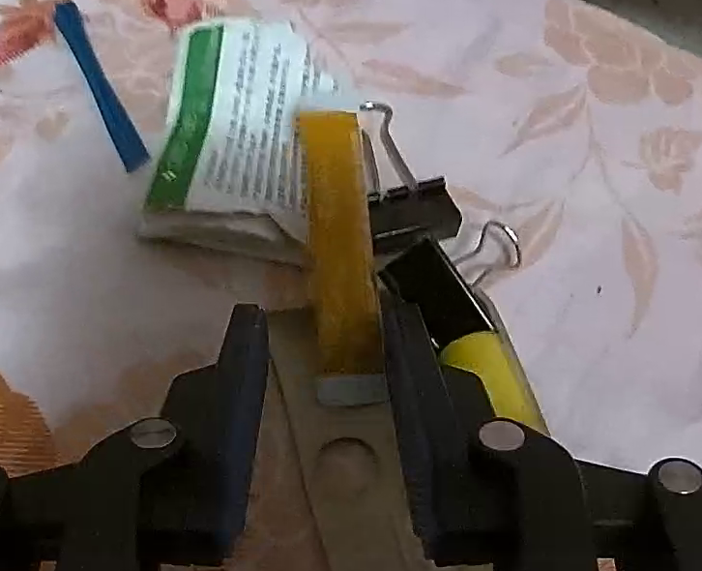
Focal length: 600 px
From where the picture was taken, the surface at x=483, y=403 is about 93mm away.
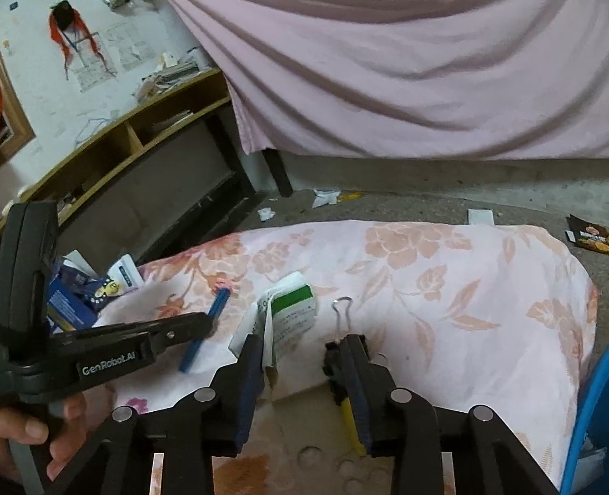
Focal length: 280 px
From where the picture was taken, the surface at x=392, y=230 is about 196mm away.
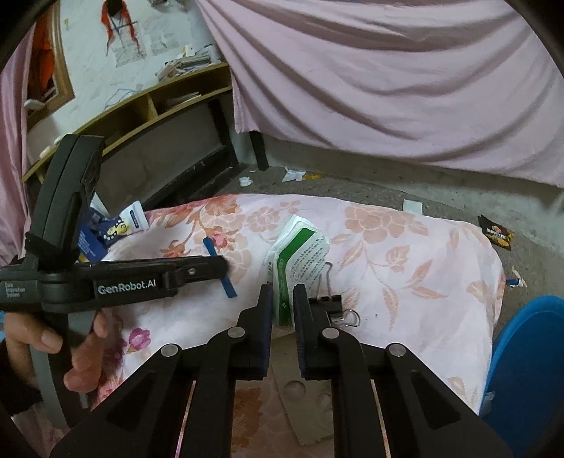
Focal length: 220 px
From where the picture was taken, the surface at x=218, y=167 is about 1369mm away.
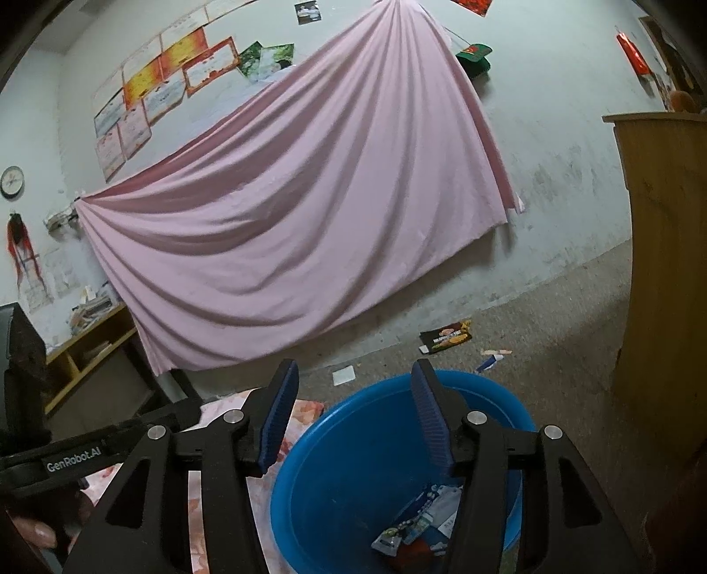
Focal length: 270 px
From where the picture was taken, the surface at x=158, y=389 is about 1297mm away.
